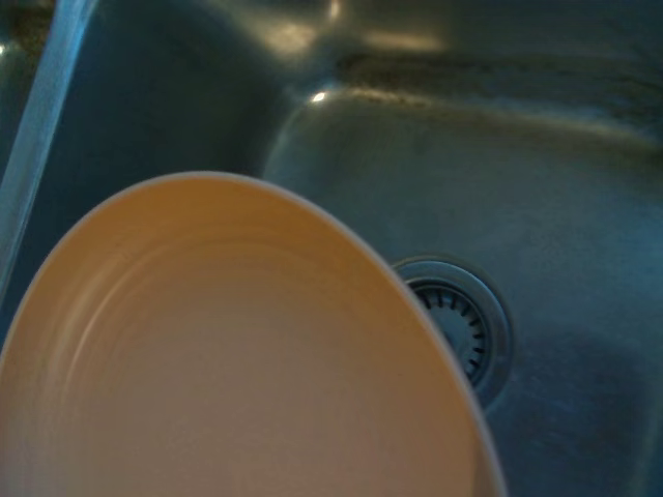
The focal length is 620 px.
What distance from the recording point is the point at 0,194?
314mm

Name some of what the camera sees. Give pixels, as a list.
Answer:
- plate [238,362]

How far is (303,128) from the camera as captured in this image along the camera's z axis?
0.459 m

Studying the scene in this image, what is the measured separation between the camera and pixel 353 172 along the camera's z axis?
43.7 centimetres

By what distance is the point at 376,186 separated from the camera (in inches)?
16.83
